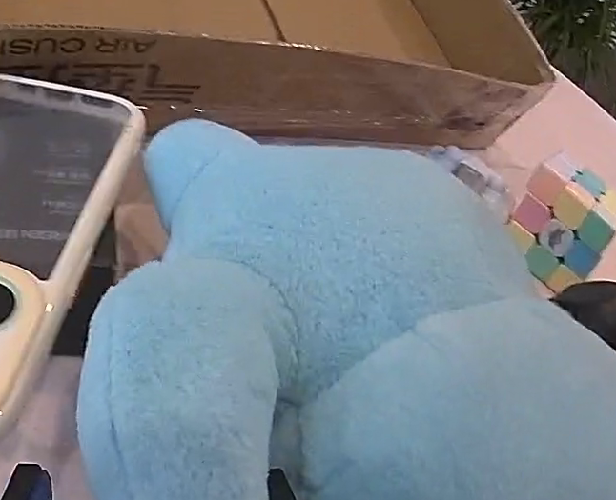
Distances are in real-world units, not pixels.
**Determine the distance from the spot at (439, 377) to the spot at (232, 167).**
3.1 inches

**What distance is the spot at (439, 377) from the camera at?**
4.2 inches

**Which is closer to where the photo was taken from, the spot at (29, 118) or the spot at (232, 167)?**
The spot at (232, 167)

**Of the two, the spot at (419, 0) and the spot at (202, 364), which one is farther back?**
The spot at (419, 0)

**How far is the spot at (249, 202) from where the picture was taken?**
5.6 inches

**How far does the camera sit from the spot at (560, 80)?**
29.7 inches

**In the actual world, the spot at (202, 364) is how far from the spot at (419, 0)?**
19.2 inches

